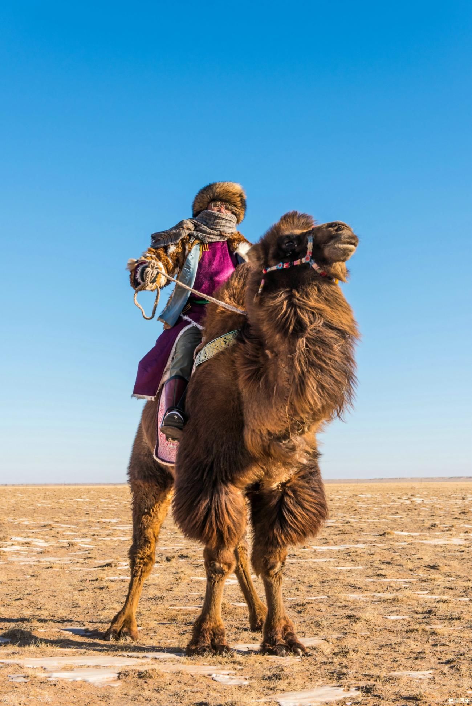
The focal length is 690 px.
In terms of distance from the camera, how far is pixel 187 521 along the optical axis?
4.75m

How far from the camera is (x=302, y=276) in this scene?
4555mm

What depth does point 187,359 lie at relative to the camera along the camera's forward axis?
217 inches

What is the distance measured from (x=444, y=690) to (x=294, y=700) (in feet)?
2.67

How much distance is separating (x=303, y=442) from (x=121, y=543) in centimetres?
854

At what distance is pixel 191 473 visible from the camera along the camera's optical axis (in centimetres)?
479

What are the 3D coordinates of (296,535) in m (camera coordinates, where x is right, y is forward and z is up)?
(0.43, 4.91, -1.29)

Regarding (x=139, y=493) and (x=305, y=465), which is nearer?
(x=305, y=465)

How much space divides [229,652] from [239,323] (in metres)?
2.25

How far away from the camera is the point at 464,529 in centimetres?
1416

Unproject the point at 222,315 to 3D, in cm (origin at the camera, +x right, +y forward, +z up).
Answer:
(-10, 524, 28)

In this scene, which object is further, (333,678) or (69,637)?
(69,637)

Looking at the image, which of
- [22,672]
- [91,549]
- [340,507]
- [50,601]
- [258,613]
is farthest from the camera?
[340,507]

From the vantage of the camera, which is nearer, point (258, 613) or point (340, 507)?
point (258, 613)

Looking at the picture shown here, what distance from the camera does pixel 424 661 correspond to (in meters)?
4.31

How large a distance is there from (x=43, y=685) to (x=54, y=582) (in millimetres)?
4747

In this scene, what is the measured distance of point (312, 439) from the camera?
4.98 metres

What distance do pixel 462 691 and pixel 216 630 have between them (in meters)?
1.65

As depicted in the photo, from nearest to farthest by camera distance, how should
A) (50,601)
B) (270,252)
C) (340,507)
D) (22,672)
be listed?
(22,672) → (270,252) → (50,601) → (340,507)

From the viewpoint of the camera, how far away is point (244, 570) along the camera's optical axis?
20.6 feet

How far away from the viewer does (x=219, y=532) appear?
466 cm

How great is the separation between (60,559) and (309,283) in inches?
288

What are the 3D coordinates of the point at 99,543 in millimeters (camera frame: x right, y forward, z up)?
(-2410, 12227, -3376)
